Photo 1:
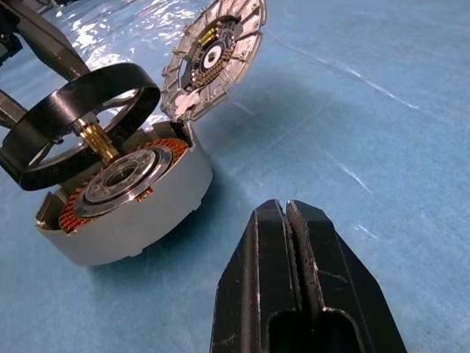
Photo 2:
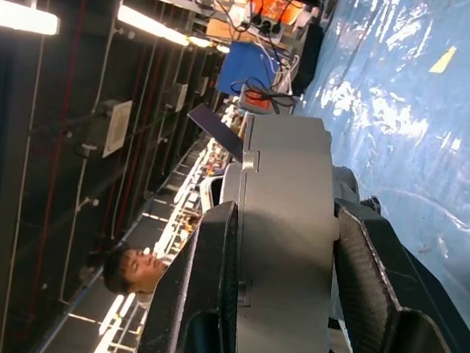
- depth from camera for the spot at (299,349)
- 9.6 cm
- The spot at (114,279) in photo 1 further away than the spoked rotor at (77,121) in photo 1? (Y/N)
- Y
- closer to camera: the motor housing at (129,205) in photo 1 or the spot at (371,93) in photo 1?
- the motor housing at (129,205) in photo 1
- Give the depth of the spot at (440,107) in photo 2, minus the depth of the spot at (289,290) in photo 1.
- 23.2 cm
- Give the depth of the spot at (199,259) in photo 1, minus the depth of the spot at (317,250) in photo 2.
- 9.3 cm
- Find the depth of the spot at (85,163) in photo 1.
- 19.5 cm
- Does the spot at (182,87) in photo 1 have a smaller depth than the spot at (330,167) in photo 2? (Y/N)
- N
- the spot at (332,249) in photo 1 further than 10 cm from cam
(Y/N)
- N
